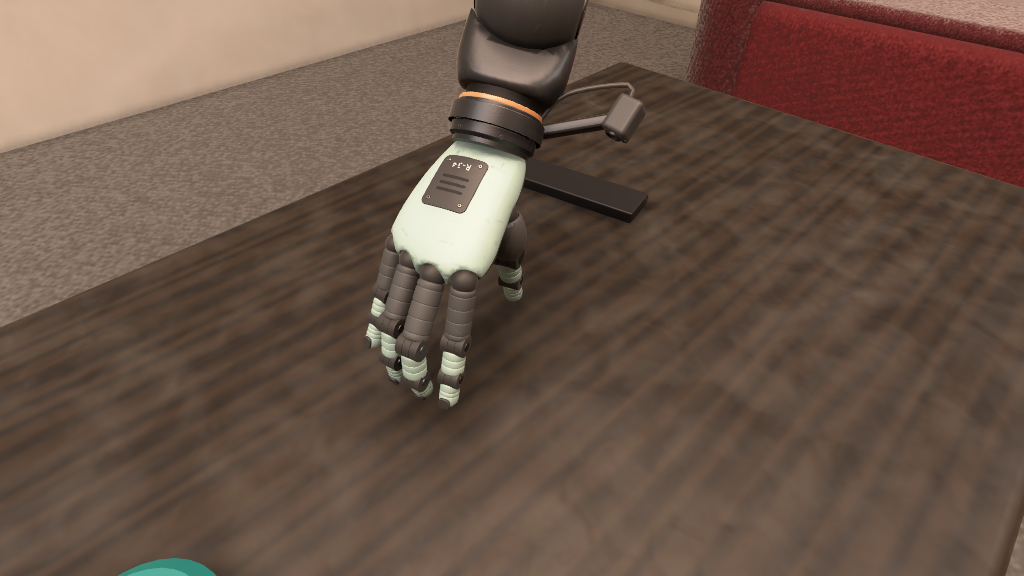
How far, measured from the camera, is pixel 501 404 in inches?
16.29

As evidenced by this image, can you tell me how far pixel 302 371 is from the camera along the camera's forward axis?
17.26 inches

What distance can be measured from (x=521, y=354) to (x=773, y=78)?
1.389 m

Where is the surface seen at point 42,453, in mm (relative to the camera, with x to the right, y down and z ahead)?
(-342, 120, 384)

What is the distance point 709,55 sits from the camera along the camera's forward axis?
1505mm

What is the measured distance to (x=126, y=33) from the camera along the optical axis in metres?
1.818

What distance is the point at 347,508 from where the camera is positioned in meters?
0.353

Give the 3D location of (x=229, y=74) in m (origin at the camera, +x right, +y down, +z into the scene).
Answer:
(-1.128, -0.853, 2.108)

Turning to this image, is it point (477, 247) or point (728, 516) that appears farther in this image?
point (728, 516)

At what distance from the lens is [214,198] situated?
1535 mm

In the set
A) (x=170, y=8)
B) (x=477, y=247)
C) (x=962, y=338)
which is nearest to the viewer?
(x=477, y=247)

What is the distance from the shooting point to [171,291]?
0.511m

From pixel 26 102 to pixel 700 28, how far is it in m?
2.136

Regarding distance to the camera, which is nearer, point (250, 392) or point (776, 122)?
point (250, 392)

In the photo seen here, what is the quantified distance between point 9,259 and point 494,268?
148.7 centimetres

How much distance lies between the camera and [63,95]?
178.0cm

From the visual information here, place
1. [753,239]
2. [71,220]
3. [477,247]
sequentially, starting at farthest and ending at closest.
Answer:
[71,220]
[753,239]
[477,247]

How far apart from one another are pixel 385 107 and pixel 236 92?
0.634 meters

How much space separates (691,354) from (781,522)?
0.145 m

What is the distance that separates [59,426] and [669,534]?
0.453m

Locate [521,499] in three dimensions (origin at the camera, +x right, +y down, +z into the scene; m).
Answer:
(0.006, 0.143, 0.358)

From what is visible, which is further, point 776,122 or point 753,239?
point 776,122

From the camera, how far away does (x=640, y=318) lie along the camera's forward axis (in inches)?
18.97
